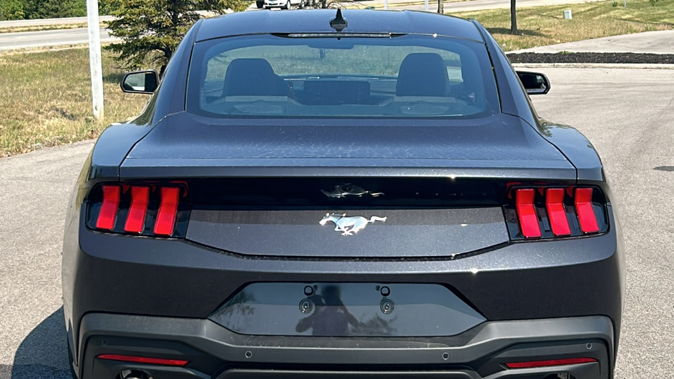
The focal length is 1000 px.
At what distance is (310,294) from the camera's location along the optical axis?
3178 mm

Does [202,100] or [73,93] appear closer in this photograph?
[202,100]

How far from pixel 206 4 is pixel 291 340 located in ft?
65.1

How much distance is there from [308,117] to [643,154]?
27.3 ft

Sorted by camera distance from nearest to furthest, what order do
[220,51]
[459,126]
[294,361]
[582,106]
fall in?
[294,361] → [459,126] → [220,51] → [582,106]

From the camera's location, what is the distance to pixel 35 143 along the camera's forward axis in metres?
12.6

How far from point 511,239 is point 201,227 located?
38.9 inches

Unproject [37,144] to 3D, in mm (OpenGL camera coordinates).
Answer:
(-3802, 567, -12565)

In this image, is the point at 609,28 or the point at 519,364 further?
the point at 609,28

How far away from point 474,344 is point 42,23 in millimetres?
50879

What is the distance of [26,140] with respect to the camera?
12750 millimetres

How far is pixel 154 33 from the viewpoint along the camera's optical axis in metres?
22.3

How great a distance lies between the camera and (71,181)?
9552mm

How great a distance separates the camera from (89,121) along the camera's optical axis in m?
14.9

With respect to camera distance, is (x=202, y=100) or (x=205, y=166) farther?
(x=202, y=100)

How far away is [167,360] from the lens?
3222 mm

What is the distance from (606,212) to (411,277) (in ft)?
2.38

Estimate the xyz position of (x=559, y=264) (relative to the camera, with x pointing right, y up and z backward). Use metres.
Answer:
(0.71, -0.24, -3.22)

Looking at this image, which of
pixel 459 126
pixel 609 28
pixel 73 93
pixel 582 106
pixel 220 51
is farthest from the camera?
pixel 609 28

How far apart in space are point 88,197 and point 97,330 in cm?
44

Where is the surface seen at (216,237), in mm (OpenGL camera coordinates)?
(-384, -154, -3183)

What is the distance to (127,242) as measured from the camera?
3.23m

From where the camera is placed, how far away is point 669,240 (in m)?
7.16
